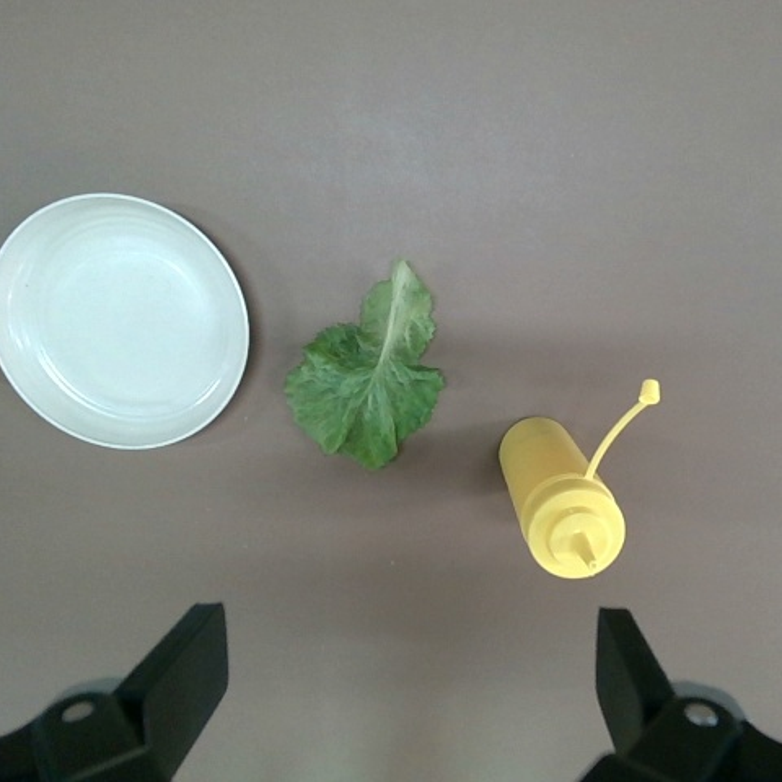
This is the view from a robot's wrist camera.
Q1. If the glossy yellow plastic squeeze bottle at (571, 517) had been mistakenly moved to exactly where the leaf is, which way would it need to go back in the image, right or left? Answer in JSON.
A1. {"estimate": "right"}

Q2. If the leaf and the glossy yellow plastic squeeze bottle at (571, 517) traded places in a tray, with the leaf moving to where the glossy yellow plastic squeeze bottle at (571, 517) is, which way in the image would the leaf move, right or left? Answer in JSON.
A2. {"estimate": "right"}

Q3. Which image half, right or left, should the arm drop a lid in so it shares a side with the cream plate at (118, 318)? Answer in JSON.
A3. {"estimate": "left"}

